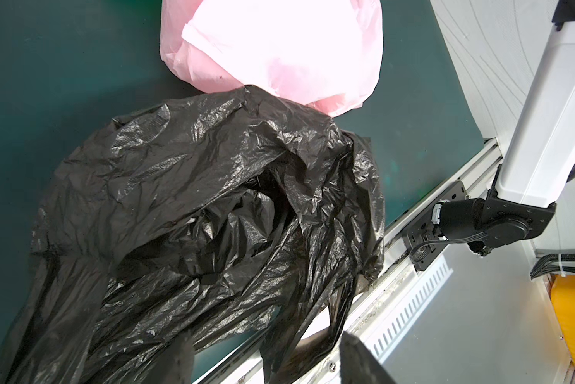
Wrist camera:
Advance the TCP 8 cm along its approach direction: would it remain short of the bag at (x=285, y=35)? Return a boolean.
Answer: true
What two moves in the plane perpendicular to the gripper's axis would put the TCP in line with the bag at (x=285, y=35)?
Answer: right by 1.4 cm / up by 10.7 cm
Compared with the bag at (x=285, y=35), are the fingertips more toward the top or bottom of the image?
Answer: bottom
